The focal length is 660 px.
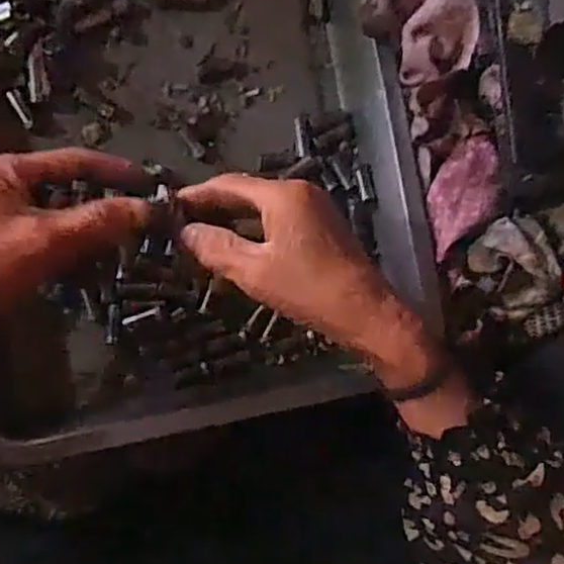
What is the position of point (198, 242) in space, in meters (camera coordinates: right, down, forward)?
(-0.041, -0.019, 0.338)

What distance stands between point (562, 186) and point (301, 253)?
0.635 ft

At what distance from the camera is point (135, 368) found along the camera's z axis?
416 mm

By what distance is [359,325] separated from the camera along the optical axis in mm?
311

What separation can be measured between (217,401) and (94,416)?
7.4 cm

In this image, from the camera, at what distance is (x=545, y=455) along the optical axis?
32.1cm

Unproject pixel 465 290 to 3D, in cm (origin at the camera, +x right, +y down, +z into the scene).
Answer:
(11.6, 0.6, 41.2)

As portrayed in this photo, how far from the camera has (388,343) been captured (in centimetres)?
30.9

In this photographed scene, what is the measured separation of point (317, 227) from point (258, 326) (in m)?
0.125

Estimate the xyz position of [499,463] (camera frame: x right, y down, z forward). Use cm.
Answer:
(10.7, 8.9, 31.3)

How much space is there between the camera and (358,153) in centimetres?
44.5

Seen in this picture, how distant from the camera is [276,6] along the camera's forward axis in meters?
0.455

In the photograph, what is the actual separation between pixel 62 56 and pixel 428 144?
0.756 ft

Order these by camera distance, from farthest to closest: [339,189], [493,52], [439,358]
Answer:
[339,189], [493,52], [439,358]

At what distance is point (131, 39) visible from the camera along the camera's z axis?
0.439m

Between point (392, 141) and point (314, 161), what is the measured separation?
52mm

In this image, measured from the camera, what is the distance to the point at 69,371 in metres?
0.408

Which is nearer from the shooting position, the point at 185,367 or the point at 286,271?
the point at 286,271

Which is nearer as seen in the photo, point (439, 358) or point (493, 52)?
point (439, 358)

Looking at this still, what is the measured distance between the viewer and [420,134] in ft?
1.361

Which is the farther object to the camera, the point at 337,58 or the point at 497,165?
the point at 337,58

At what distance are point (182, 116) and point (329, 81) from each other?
10.2cm

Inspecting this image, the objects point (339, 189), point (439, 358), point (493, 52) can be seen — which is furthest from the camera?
point (339, 189)
